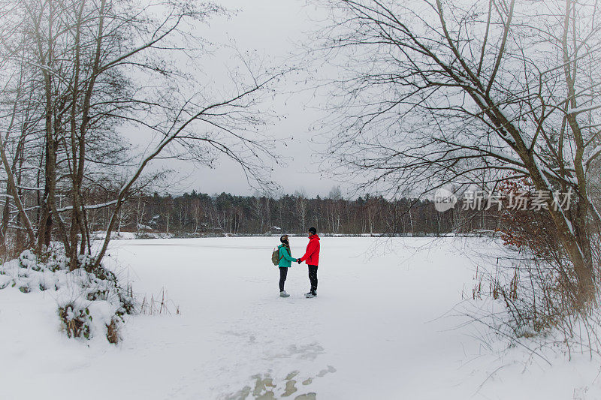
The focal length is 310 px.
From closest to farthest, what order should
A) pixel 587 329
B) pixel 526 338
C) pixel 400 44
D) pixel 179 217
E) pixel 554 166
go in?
1. pixel 587 329
2. pixel 526 338
3. pixel 400 44
4. pixel 554 166
5. pixel 179 217

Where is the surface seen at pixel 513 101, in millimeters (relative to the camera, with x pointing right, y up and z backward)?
(2255, 1042, -3281)

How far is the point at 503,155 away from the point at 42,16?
8.15 m

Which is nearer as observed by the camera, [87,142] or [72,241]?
[72,241]

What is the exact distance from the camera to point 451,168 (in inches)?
169

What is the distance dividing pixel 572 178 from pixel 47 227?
377 inches

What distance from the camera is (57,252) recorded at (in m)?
5.85

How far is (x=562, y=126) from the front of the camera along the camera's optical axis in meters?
4.32

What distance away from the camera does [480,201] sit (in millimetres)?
4766

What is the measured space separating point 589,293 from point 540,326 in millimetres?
659

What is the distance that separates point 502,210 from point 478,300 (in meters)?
2.38

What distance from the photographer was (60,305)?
12.4ft

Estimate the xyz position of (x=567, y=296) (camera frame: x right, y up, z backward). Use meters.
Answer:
(2.82, -1.02, -3.27)

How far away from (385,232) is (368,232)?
49.6m

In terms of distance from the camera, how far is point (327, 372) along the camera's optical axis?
3.54 m

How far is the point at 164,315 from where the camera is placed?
5.82 meters

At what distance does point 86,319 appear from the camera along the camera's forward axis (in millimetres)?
3842

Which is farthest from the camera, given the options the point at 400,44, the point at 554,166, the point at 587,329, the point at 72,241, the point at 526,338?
the point at 72,241

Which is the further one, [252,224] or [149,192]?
[252,224]

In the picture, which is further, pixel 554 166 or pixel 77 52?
pixel 77 52

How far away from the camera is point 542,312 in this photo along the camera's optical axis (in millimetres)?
3305

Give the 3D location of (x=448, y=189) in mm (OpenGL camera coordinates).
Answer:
(2152, 153, -4496)

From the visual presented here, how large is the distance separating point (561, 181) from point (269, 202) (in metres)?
58.5
